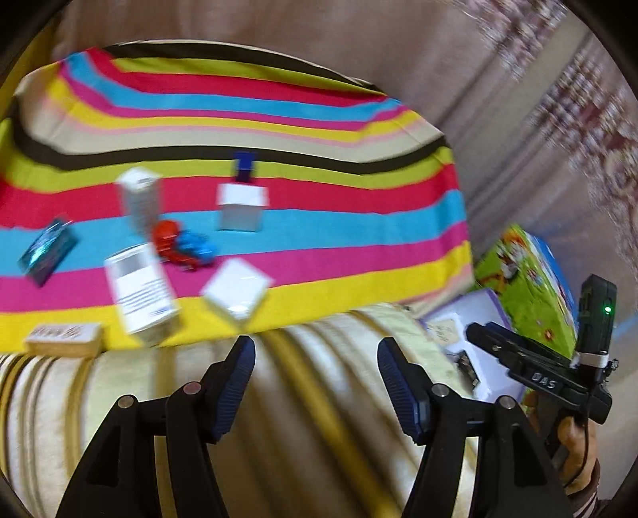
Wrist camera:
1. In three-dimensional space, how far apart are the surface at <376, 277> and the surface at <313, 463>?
Approximately 24.0cm
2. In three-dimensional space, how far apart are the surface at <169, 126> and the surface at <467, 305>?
Approximately 71.4cm
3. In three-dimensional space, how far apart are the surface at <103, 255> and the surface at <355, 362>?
Approximately 25.0cm
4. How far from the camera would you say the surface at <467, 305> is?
Approximately 49.1cm
